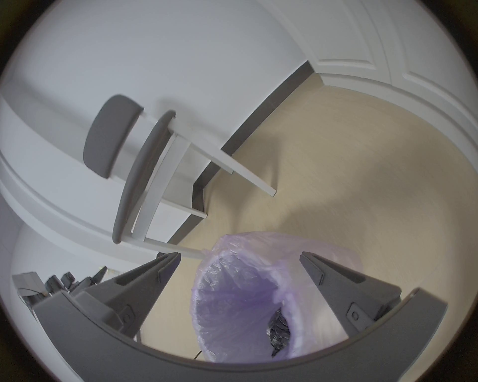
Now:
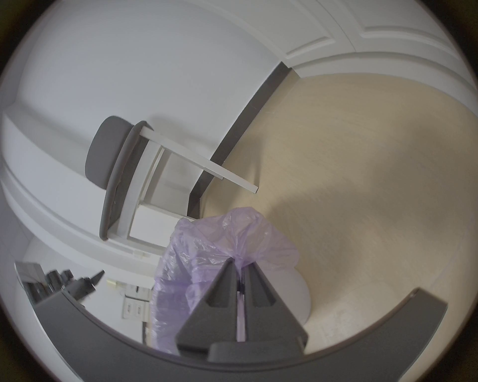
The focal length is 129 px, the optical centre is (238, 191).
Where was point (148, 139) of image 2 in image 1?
[173, 132]
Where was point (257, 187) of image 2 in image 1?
[275, 190]
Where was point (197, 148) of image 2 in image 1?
[207, 137]
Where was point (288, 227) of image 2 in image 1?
[307, 234]
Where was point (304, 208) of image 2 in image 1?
[323, 219]
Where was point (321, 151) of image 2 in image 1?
[342, 169]
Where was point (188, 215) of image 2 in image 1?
[193, 207]
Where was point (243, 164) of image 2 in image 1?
[257, 162]
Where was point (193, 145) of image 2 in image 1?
[204, 135]
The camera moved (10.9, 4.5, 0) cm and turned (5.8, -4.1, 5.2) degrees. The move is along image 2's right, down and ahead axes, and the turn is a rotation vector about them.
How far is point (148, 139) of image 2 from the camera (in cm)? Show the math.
Match in image 1: (173, 132)
Lens distortion: too large to triangulate
Depth by eye ≈ 29.4 cm
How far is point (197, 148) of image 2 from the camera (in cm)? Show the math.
Match in image 1: (207, 137)
Lens distortion: small
Corrected for the turn = (207, 137) rotated by (-5.8, 4.1, -5.2) degrees = (214, 155)
Parallax in x = 214 - 197 = 17 px
Pixels from centre = 214 - 238 = -24 px
Depth = (focal length · move right - pixels from centre · move ahead) / parallax = (129 · 10.9 - (-24) · 0) / 17 = (1406.1 - 0) / 17 = 1406.1 / 17 = 82.7 cm
